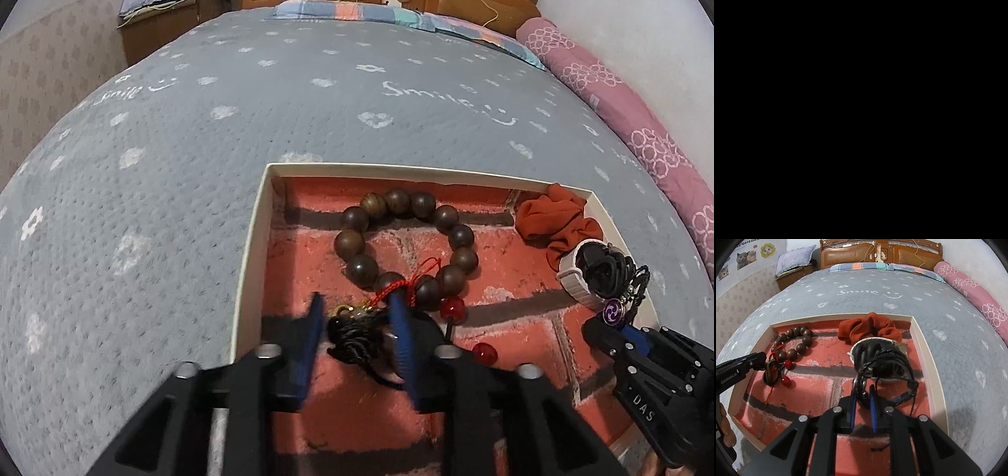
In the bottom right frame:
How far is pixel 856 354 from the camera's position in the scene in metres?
0.126

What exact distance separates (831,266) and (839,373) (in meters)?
1.672

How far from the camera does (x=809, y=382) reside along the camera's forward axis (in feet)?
0.474

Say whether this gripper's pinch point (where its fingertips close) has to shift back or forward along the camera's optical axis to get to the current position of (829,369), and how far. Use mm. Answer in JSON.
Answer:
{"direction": "forward", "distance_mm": 28}

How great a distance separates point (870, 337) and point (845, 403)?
9.2cm

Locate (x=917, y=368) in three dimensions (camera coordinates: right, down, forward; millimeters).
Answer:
(81, 14, 152)

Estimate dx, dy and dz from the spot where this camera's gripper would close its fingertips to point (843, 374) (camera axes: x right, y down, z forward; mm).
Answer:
(-27, -14, 22)

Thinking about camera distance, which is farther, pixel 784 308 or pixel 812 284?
pixel 812 284

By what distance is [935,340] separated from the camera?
19.4 cm

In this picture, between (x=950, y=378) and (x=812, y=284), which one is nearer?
(x=950, y=378)

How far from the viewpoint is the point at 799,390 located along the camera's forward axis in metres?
0.137

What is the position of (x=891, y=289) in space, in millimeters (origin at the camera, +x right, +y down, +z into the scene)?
(122, -290, 395)

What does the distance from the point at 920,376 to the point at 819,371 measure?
145 millimetres

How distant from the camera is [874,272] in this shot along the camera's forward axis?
71.6 centimetres

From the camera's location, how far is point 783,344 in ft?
0.651

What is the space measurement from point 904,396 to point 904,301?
314 millimetres

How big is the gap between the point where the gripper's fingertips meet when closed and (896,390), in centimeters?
4.2

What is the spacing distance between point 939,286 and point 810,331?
2.959ft

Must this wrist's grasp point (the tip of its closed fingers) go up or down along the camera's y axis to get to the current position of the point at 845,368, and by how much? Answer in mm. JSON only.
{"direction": "up", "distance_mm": 22}

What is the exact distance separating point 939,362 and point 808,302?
436 millimetres

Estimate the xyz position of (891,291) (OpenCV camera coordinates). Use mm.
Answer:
(116, -264, 374)

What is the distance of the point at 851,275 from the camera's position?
0.643 m

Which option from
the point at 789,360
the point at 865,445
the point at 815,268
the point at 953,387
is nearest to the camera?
the point at 865,445

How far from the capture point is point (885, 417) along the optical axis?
0.070 metres

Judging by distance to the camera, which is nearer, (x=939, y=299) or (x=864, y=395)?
(x=864, y=395)

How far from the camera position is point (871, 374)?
111mm

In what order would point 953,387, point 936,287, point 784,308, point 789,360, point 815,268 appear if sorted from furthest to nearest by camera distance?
1. point 815,268
2. point 936,287
3. point 784,308
4. point 789,360
5. point 953,387
